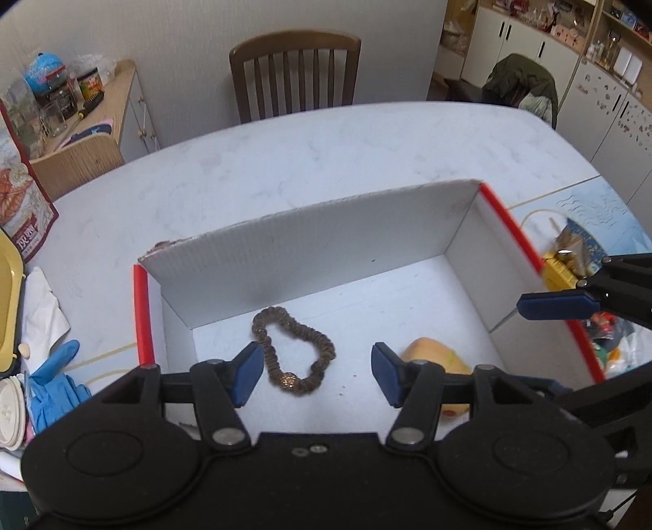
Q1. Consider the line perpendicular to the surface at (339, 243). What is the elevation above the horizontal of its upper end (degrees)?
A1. Roughly 4°.

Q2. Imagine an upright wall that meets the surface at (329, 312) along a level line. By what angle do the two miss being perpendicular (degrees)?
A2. Roughly 1°.

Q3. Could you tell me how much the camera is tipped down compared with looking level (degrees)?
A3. Roughly 56°.

